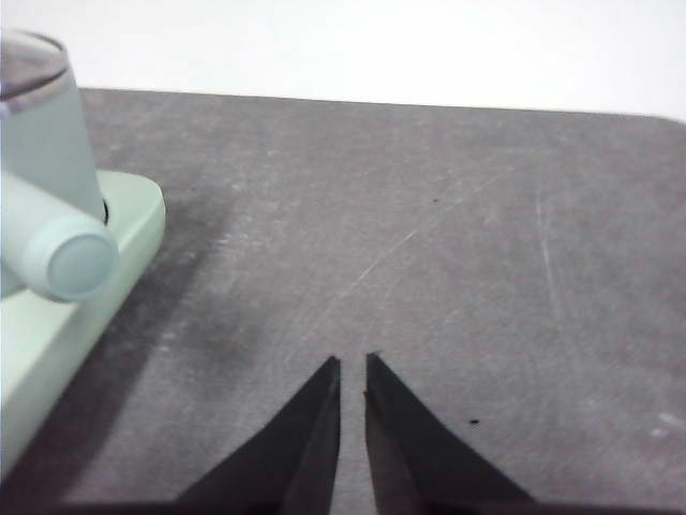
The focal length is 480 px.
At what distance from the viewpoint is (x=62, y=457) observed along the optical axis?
22.3 centimetres

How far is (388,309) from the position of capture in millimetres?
318

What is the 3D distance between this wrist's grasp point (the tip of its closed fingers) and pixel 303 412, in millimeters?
33

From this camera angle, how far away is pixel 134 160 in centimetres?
49.4

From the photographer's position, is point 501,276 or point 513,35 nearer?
point 501,276

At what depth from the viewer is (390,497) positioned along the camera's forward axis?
9.1 centimetres

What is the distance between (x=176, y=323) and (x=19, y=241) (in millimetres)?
148

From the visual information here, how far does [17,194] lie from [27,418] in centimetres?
9.0

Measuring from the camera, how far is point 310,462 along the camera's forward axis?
80mm

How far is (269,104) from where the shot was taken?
65.8 centimetres

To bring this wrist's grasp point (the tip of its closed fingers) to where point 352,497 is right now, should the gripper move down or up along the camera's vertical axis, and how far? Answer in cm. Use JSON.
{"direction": "down", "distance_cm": 7.7}

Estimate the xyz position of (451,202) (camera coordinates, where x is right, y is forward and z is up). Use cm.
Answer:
(9.2, 44.6, 5.0)

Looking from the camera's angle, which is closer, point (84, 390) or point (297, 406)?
point (297, 406)

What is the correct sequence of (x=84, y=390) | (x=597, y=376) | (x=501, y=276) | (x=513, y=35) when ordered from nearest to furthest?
(x=84, y=390) → (x=597, y=376) → (x=501, y=276) → (x=513, y=35)

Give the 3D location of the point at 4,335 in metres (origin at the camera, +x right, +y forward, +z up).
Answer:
(-0.149, 0.208, -0.034)

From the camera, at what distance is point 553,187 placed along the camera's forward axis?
478 millimetres

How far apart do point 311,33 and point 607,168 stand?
15.78 inches

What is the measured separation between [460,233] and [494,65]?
354 millimetres

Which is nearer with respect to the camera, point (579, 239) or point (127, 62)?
point (579, 239)

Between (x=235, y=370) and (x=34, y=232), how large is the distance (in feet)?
0.456

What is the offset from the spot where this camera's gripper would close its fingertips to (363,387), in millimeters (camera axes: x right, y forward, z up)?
(6, 141, -42)

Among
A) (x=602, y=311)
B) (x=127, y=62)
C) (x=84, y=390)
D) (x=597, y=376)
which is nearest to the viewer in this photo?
(x=84, y=390)

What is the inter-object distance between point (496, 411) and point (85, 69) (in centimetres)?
70.3

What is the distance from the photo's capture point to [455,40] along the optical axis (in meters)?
0.634

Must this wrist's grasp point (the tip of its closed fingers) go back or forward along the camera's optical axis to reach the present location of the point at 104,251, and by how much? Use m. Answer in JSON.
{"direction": "forward", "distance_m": 0.046}

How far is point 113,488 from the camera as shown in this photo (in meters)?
0.212

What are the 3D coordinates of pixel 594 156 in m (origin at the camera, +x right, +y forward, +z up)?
(0.275, 0.551, 0.113)
